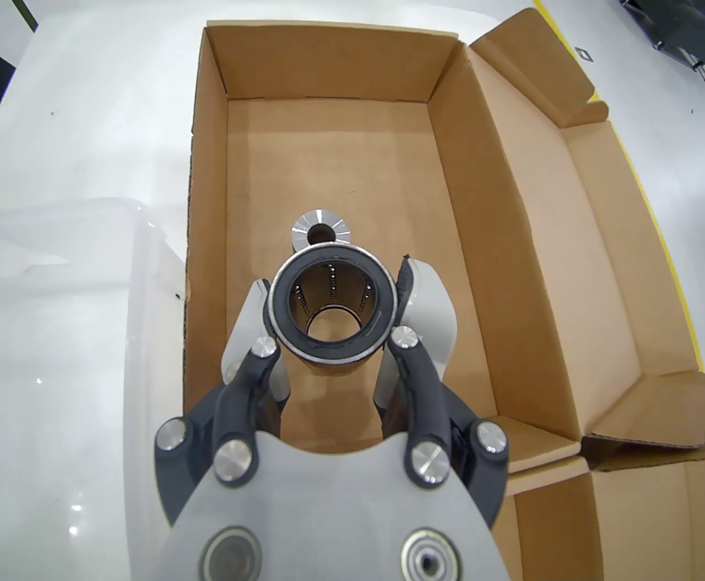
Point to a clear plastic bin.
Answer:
(82, 307)

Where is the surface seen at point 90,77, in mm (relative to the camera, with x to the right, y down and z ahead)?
(-258, -206, 233)

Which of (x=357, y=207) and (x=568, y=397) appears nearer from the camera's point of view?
(x=568, y=397)

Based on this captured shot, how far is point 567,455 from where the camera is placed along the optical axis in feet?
0.443

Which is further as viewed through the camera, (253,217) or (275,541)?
(253,217)

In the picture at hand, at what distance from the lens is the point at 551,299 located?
0.514 ft

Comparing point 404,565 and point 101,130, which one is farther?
point 101,130

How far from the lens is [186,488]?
0.057 metres

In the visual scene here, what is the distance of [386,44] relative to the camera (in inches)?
8.23

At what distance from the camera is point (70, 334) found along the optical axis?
0.177 m

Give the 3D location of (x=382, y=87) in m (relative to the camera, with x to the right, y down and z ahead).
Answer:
(0.033, -0.188, 0.245)

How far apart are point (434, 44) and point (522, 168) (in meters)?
0.134

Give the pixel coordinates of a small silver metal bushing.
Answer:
(321, 230)

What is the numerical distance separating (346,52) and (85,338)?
302 mm

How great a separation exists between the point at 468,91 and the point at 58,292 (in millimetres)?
355

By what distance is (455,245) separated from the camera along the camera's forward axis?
0.753 feet

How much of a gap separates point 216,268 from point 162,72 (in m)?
0.232

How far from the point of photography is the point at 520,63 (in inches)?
8.94

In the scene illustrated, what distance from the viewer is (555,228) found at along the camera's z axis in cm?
18.8

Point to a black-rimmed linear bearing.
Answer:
[334, 307]
